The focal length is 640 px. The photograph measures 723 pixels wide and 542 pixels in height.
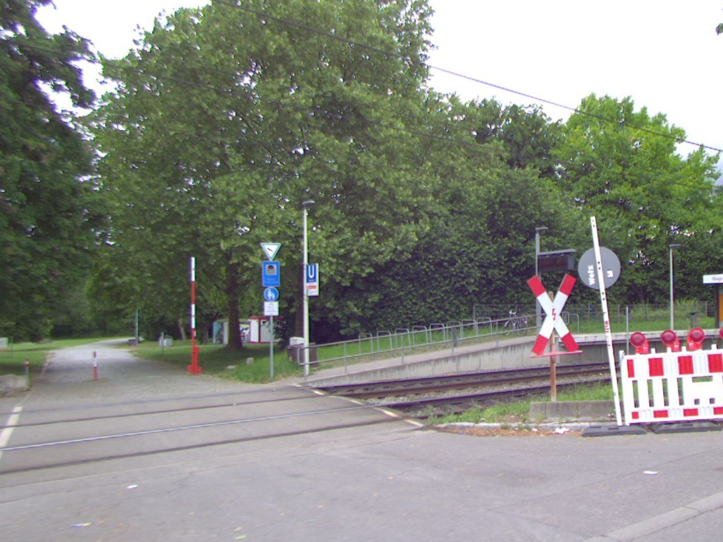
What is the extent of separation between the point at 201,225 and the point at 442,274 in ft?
34.1

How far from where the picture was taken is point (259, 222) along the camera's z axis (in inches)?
1058

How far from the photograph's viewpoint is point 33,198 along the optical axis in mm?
21978

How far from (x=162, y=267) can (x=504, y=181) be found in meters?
18.6

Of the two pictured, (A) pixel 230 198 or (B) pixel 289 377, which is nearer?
(B) pixel 289 377

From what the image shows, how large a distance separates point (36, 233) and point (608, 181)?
35561mm

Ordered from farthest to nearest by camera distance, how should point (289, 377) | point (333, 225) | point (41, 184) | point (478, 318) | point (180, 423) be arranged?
point (333, 225), point (478, 318), point (41, 184), point (289, 377), point (180, 423)

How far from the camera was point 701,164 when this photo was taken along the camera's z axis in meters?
45.9

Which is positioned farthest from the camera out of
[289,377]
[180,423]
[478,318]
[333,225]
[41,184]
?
[333,225]

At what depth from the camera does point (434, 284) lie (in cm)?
2837

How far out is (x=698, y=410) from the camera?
26.6 feet

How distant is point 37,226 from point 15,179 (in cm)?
351

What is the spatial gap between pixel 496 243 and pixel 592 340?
6782mm

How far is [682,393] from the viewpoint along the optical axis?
29.0ft

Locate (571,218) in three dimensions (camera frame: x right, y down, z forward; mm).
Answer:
(11150, -2733, 33164)

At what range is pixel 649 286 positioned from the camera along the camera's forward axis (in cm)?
4093

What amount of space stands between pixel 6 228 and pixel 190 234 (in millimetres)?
9071

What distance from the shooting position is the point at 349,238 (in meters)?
27.6

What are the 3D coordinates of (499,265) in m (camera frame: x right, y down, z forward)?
(6.33, -0.25, 28.99)

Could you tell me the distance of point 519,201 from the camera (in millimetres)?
29601

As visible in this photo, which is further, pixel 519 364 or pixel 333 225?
pixel 333 225

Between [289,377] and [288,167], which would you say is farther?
[288,167]

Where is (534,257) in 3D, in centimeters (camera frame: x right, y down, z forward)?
(786, -59, 2854)
